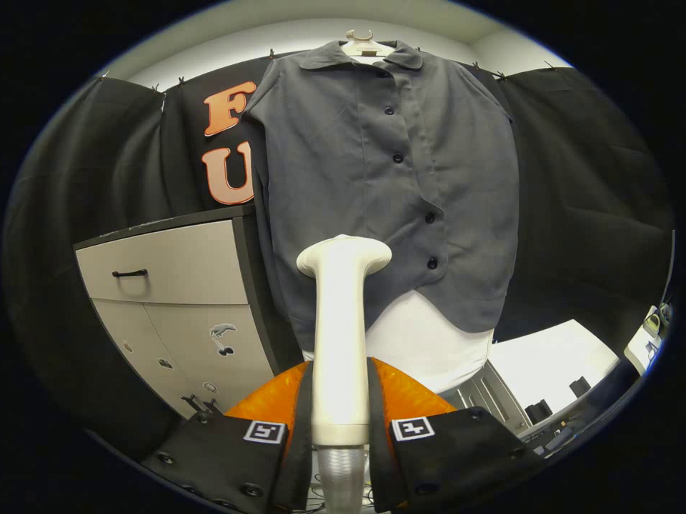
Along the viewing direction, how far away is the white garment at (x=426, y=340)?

It's 0.372 m away.

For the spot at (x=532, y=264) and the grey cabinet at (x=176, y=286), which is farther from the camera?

The spot at (x=532, y=264), by depth.

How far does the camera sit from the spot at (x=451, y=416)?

I'd say 0.061 m.

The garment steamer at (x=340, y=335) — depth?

The depth is 0.125 m.

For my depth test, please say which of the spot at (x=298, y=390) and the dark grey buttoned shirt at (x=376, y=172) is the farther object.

That would be the dark grey buttoned shirt at (x=376, y=172).

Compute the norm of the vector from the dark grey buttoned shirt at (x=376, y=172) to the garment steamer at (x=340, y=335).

Somewhere around 0.269 m.

